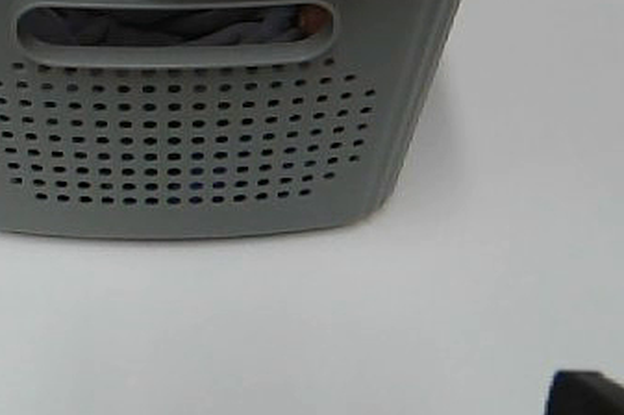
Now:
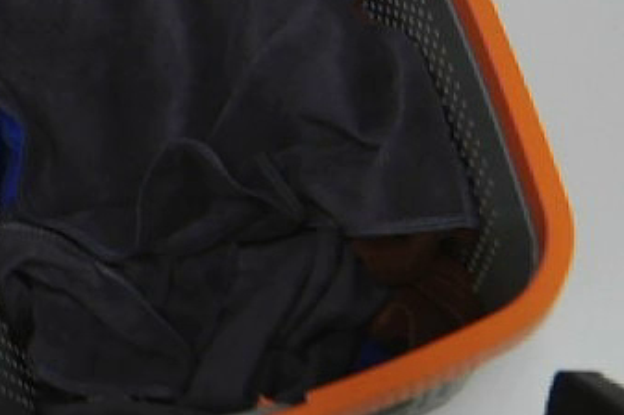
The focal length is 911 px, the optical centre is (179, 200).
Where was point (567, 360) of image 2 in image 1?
[497, 218]
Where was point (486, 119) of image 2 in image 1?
out of view
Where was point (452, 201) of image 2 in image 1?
out of view
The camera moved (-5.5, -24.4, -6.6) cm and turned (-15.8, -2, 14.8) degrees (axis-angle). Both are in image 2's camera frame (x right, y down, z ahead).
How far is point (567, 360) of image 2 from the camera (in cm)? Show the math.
Match in image 1: (497, 218)
Lens distortion: small
Without the rotation = (497, 218) rotated by (15.8, 2, -14.8) degrees = (509, -130)
Shift in y = -130 − 360 = -490 px
Pixels from centre = -130 − 200 = -330 px
Depth = (focal length × move down − pixels from centre × move ahead) / shift = (911 × (-24.4) − (-330) × (-6.6)) / (-490) = (-22228.4 − 2178) / (-490) = -24406.4 / (-490) = 49.8 cm
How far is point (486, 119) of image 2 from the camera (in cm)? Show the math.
Match in image 1: out of view, so can't triangulate
Depth by eye ≈ 39.5 cm
